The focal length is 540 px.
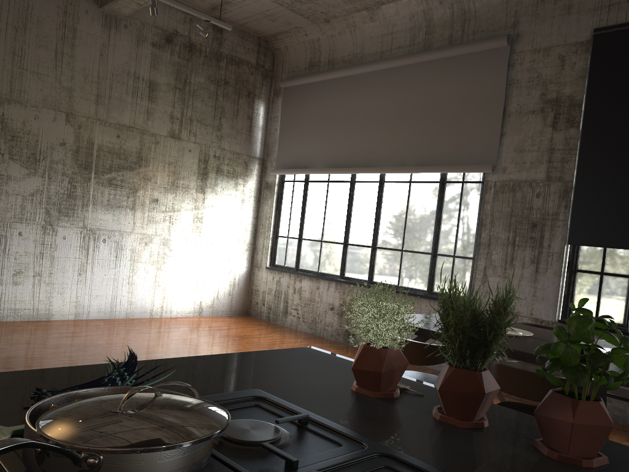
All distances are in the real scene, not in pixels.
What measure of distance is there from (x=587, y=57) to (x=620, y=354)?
21.0 ft

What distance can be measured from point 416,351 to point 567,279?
3.49 metres

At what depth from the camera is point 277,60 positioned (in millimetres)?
10413

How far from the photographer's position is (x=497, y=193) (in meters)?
7.06

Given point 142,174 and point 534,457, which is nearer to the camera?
point 534,457

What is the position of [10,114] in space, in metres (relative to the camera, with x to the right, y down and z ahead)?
(-4.14, -1.90, 7.40)

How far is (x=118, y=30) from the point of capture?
8312 millimetres

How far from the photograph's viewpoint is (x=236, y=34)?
979 centimetres

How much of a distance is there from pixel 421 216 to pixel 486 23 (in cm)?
274

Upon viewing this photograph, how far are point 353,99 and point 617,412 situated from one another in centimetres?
583

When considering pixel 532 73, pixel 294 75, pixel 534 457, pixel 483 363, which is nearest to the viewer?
pixel 534 457

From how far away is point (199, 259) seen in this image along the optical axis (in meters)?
9.71

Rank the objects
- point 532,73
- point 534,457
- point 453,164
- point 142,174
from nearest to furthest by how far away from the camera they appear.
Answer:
point 534,457, point 532,73, point 453,164, point 142,174

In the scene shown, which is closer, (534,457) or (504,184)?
(534,457)

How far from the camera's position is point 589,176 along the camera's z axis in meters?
6.29

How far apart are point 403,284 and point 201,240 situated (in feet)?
12.3

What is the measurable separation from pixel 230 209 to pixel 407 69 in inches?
158

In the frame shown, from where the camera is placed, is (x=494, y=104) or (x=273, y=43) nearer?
(x=494, y=104)

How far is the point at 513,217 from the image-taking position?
22.6 feet

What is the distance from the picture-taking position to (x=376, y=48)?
8.67 meters

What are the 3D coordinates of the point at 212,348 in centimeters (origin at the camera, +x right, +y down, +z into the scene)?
(-137, 128, 734)

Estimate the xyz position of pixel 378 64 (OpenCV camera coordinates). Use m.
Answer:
(0.99, -2.92, 8.42)

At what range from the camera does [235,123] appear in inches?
392
